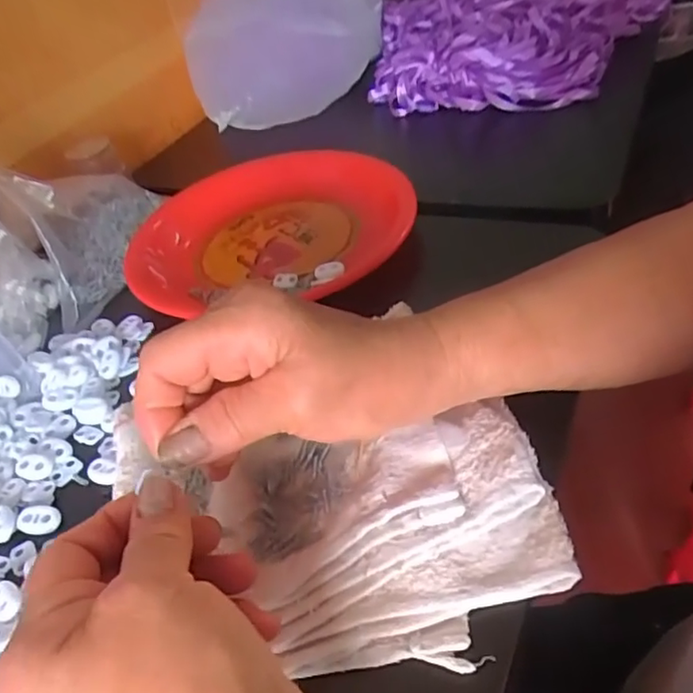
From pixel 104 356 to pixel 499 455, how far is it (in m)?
0.27

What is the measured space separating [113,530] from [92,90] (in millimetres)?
575

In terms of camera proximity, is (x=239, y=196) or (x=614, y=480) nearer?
(x=239, y=196)

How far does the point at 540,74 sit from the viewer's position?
24.41 inches

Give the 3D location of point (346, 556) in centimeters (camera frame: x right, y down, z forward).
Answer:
(0.0, 9.1, 26.5)

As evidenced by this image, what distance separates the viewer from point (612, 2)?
0.67 metres

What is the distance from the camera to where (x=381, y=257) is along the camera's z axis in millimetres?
429

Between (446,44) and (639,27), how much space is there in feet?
0.76

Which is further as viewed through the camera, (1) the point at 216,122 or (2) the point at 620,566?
(2) the point at 620,566

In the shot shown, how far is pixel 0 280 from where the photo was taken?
43.4 cm

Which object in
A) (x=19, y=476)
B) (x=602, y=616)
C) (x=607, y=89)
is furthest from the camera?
(x=607, y=89)

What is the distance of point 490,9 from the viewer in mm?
712

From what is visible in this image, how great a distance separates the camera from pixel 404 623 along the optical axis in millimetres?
248

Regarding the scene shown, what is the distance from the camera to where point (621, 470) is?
3.535 feet

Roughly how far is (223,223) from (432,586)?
389 mm

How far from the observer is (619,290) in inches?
11.75

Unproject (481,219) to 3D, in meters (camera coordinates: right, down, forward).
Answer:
(0.106, -0.100, 0.480)

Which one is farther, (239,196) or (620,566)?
(620,566)

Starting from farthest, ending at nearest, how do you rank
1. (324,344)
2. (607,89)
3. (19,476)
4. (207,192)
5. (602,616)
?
1. (607,89)
2. (207,192)
3. (602,616)
4. (19,476)
5. (324,344)

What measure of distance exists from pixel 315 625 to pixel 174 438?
9.6 cm

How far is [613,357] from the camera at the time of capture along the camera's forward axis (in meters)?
0.30

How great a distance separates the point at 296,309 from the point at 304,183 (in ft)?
1.15

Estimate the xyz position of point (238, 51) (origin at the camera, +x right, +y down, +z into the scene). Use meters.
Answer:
(-0.134, -0.364, 0.754)
